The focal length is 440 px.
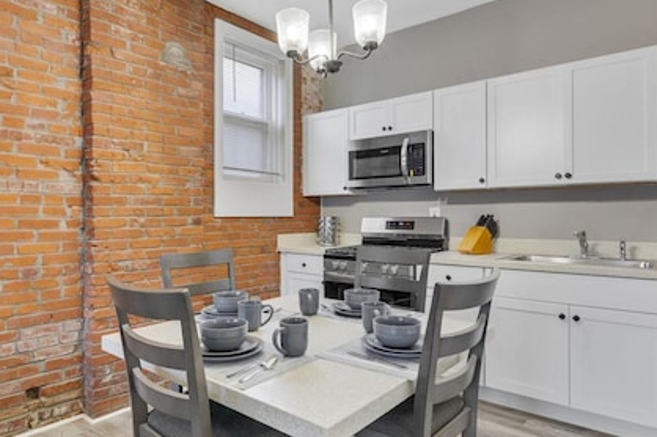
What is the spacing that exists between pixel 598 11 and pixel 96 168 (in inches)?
132

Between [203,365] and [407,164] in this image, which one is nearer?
[203,365]

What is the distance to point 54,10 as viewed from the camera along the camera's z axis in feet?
8.16

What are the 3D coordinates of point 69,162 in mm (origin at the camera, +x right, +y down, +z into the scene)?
(-1545, -333, 2544)

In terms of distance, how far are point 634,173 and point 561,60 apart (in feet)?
3.21

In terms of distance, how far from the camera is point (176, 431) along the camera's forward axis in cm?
131

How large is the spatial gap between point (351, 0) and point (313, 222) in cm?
198

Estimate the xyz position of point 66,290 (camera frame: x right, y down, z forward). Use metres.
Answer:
(-1.55, 0.42, 2.53)

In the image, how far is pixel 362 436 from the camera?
1367 mm

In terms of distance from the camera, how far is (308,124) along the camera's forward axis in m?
4.08

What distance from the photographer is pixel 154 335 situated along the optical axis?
1.55m

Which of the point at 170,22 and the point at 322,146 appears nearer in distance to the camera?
the point at 170,22

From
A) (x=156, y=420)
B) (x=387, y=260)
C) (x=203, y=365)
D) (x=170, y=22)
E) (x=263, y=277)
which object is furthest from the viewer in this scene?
(x=263, y=277)

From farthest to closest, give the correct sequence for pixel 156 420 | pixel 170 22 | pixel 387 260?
pixel 170 22
pixel 387 260
pixel 156 420

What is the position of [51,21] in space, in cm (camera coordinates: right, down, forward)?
(-162, -115, 247)

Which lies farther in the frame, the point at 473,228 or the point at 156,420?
the point at 473,228

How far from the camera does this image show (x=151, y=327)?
1629 mm

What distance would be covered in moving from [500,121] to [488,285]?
2.09 metres

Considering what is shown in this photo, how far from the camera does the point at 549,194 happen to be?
3.16 m

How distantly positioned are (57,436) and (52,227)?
1158 millimetres

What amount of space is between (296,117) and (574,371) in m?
2.92

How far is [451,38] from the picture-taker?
11.8ft

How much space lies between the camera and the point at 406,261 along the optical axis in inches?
85.6
